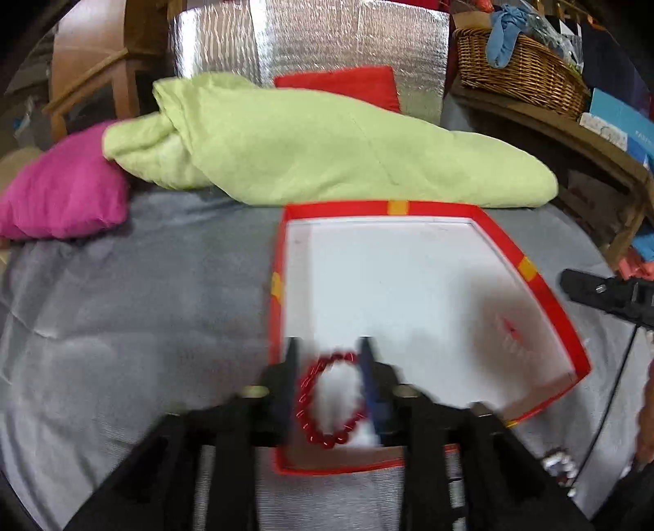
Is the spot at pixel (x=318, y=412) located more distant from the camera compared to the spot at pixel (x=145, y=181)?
No.
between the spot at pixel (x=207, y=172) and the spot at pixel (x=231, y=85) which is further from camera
spot at pixel (x=231, y=85)
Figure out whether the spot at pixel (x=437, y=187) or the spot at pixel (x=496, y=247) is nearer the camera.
spot at pixel (x=496, y=247)
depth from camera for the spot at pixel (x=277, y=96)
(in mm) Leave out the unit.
292
